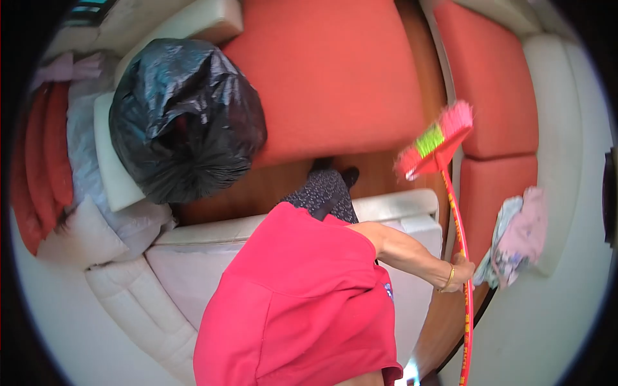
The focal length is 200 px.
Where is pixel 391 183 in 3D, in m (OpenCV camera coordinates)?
(0.469, -0.084, 1.167)

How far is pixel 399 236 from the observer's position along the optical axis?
0.321 metres

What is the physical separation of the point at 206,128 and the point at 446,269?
702 mm

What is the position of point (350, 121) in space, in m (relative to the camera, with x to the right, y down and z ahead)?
(0.129, -0.277, 0.687)

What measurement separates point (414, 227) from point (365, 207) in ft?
0.883

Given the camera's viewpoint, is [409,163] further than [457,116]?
Yes

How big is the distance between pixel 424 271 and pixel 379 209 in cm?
61.8

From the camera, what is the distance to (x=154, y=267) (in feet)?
3.451

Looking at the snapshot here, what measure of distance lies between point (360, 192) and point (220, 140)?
36.83 inches

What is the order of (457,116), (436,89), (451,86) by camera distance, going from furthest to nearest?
(436,89) → (451,86) → (457,116)

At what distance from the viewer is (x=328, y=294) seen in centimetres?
14.2

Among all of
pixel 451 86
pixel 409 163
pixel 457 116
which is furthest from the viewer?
pixel 451 86

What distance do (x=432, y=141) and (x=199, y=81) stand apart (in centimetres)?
76.3

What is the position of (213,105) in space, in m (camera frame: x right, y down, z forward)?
(-0.304, -0.273, 0.496)

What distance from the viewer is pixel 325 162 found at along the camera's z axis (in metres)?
1.199

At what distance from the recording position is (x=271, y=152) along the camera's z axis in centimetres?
79.7

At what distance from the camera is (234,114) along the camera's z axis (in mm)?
526

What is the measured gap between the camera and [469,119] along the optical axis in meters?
0.442

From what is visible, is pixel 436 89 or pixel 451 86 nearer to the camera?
pixel 451 86

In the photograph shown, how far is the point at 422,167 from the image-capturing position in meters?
0.608

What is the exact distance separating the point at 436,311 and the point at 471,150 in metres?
1.428

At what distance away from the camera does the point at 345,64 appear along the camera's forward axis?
0.594 metres
